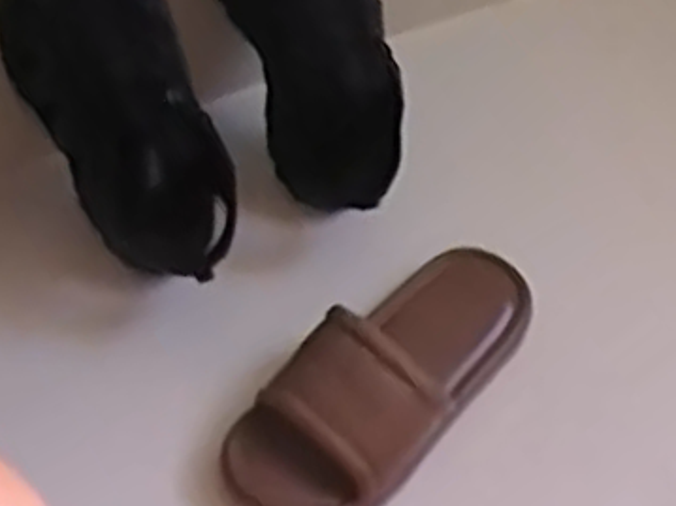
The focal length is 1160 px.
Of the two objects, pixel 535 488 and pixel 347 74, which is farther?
pixel 535 488

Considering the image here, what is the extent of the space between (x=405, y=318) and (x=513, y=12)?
341 mm

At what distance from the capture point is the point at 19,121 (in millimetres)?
953

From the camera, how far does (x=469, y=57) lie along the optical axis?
41.40 inches

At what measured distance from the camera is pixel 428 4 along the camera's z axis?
1.49 meters

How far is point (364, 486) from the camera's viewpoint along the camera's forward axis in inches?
32.59

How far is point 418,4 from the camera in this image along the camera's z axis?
1.48 m

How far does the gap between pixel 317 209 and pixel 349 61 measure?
0.490 ft

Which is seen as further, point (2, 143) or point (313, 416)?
point (2, 143)

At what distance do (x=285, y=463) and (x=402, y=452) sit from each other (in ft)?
0.27

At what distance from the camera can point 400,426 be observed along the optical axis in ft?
2.74

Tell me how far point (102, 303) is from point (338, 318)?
0.21 meters

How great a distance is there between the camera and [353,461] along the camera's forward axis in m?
0.82

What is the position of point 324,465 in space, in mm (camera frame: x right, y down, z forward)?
(-10, 148, 821)

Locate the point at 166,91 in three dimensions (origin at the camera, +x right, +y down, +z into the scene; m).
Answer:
(-0.119, -0.113, 0.799)

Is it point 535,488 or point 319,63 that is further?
point 535,488

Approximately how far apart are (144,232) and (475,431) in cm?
31.5

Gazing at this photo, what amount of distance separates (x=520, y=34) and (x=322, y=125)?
27.7 centimetres

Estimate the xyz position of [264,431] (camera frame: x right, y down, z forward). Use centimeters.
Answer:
(-5.2, 12.5, 81.9)

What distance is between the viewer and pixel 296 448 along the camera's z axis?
0.82 meters

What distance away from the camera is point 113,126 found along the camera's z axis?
0.81 m
